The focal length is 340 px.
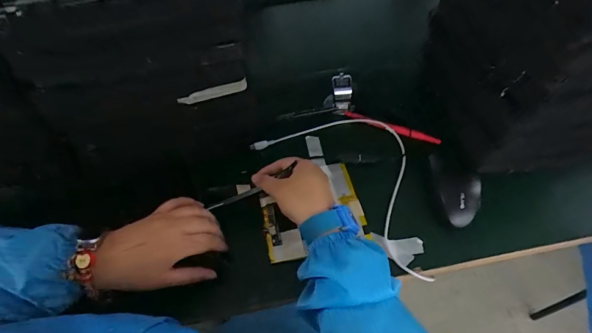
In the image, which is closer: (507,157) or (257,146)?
(507,157)

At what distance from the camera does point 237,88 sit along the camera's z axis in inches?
17.50

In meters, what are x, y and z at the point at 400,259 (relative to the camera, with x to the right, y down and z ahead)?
(0.120, 0.107, 0.396)

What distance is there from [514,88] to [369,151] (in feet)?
0.618

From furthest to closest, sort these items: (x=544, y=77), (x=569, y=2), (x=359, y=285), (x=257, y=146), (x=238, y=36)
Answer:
(x=238, y=36) > (x=257, y=146) > (x=544, y=77) > (x=569, y=2) > (x=359, y=285)

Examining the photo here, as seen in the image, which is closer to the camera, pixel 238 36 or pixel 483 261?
pixel 483 261

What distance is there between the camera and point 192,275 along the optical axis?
1.188 ft

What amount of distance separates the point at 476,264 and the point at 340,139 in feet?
0.781

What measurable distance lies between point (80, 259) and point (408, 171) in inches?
15.50

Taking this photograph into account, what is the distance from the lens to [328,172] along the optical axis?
0.483 m

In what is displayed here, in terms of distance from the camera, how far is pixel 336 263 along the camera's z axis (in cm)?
29.7

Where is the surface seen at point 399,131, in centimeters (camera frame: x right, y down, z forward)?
(15.3, -5.2, 50.9)

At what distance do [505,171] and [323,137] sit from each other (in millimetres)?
249

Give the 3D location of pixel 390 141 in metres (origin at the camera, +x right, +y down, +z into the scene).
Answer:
(0.137, -0.037, 0.499)

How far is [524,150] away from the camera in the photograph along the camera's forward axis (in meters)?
0.431

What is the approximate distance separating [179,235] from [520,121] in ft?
1.313

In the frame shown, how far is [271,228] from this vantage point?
42.8cm

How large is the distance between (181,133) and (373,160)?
27.1 centimetres

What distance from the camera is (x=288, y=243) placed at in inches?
16.43

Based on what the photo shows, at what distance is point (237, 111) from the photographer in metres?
0.480

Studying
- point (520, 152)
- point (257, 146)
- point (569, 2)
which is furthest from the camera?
point (257, 146)

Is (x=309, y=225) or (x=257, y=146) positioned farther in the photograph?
(x=257, y=146)

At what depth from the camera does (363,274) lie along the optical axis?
297mm
